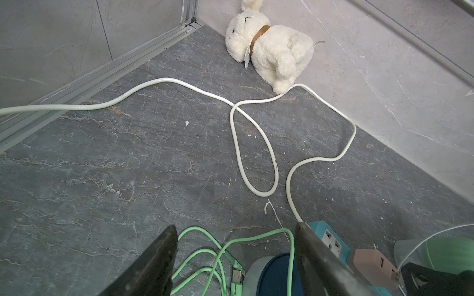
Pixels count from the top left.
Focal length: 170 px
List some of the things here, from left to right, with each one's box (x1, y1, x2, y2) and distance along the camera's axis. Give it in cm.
1. green usb cable: [171, 226, 295, 296]; 22.1 cm
2. white plush toy: [225, 0, 314, 94]; 38.8 cm

